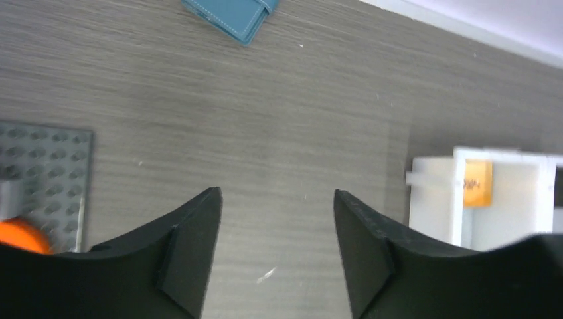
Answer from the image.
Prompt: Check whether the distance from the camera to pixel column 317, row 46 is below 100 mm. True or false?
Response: False

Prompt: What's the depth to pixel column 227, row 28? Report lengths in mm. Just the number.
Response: 283

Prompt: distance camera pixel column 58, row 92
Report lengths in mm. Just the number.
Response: 263

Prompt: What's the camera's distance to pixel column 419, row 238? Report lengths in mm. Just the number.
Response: 83

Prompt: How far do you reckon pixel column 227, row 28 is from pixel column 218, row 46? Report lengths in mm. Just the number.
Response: 22

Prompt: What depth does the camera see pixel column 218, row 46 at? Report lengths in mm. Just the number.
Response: 297

